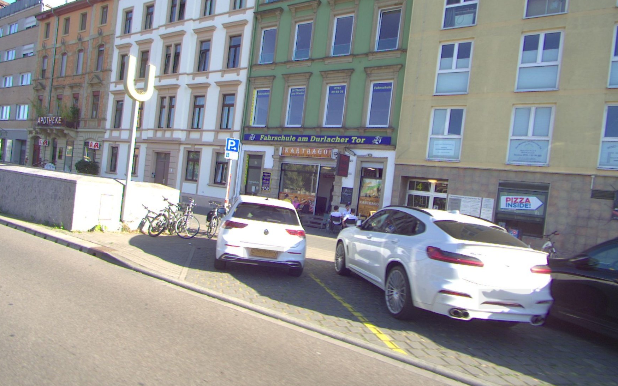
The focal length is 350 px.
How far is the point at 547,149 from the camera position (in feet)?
43.1

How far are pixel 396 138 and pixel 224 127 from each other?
13.7 metres

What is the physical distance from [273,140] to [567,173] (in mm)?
13046

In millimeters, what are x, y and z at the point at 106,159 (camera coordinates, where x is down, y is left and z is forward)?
(-2558, 15988, 27198)

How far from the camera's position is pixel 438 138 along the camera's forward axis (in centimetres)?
1504

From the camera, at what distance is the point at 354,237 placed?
7.15 metres

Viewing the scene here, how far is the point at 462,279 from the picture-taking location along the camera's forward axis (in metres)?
4.23

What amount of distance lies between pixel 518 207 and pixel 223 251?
39.6ft

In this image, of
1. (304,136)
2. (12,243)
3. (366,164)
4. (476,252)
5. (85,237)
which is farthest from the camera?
(304,136)

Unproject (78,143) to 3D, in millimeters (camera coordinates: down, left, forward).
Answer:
(-4041, 19465, 29105)

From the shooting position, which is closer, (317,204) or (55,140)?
(317,204)

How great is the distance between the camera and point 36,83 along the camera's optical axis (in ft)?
109

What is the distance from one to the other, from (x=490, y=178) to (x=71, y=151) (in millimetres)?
32848

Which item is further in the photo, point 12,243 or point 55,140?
point 55,140

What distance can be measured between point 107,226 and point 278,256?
5.42 metres

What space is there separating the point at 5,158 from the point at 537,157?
154 ft

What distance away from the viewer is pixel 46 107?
105 feet

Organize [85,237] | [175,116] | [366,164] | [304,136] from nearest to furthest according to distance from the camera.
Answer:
1. [85,237]
2. [366,164]
3. [304,136]
4. [175,116]

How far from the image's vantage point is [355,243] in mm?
6984

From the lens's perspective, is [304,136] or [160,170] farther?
[160,170]

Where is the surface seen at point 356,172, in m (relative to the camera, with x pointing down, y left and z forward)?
(-0.97, -2.27, 16.78)

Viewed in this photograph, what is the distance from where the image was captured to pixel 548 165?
1306 cm

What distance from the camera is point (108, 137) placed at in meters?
27.1
